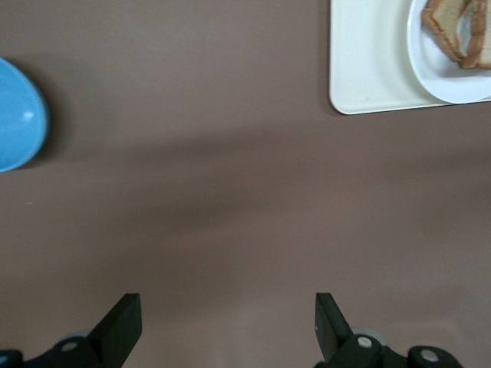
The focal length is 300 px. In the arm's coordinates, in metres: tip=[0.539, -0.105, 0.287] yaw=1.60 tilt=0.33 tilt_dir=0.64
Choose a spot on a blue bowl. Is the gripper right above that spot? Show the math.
Blue bowl: pixel (23, 106)
Where the gripper would land: (202, 162)
Offset right in the image ≈ -0.210 m
Offset up in the image ≈ 0.088 m
Image right, in the arm's axes = (cos(yaw), sin(yaw)) = (cos(1.60), sin(1.60)) = (-0.029, 1.000)
Image up, in the arm's axes = (-sin(yaw), cos(yaw)) = (-1.000, -0.029)
Move = offset right × image right + offset up × image up = -0.210 × (-0.029, 1.000) + 0.088 × (-1.000, -0.029) = (-0.082, -0.213) m
New position = tip + move = (0.539, -0.105) + (-0.082, -0.213) = (0.457, -0.318) m
Distance to move = √((-0.082)² + (-0.213)²) = 0.228 m
Lined up (within 0.02 m)? 0.228 ≥ 0.02, so no
